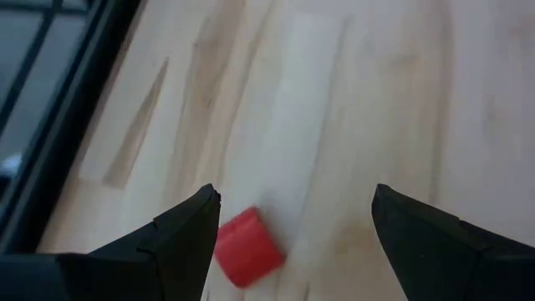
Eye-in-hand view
> To center the gripper on the red block, go left or right?
left
> what depth is the red block at
[cm]
13.9cm
